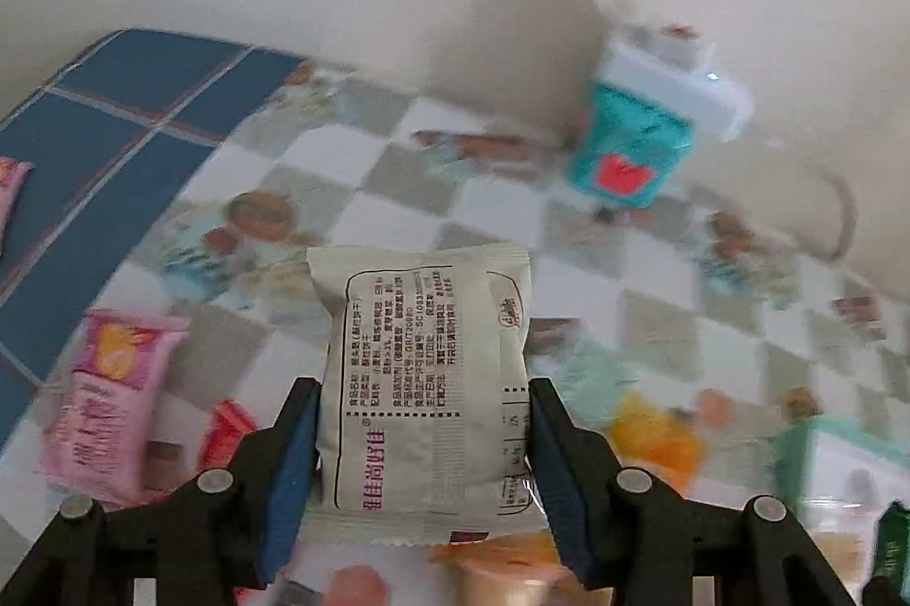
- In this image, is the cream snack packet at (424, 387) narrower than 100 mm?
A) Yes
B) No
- A
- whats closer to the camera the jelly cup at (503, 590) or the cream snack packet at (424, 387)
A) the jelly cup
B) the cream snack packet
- B
